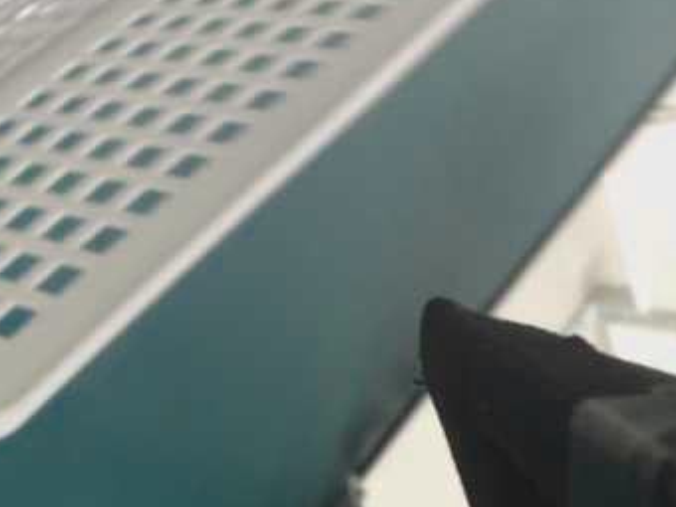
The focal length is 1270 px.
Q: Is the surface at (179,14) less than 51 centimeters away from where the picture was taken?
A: yes
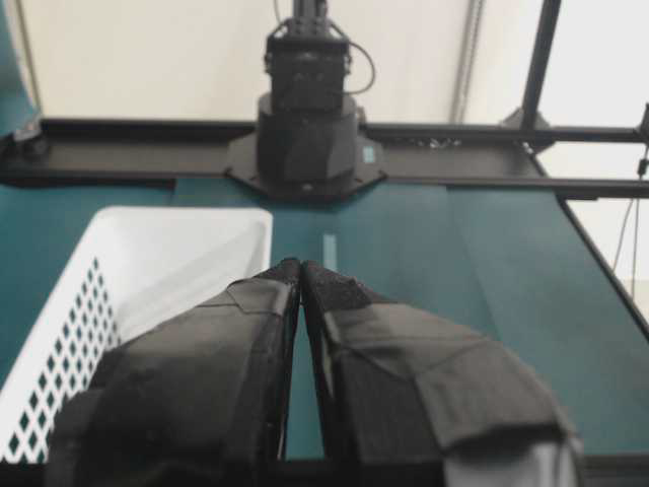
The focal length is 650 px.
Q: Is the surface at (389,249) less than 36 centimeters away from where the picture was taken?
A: no
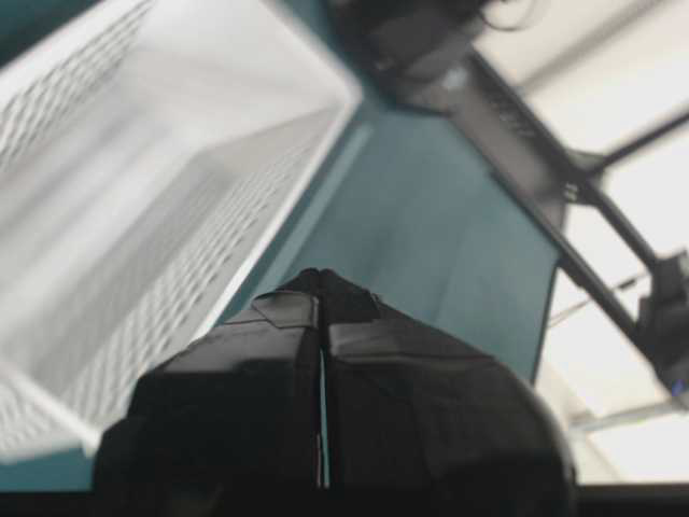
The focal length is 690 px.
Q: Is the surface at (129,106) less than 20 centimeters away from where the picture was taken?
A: no
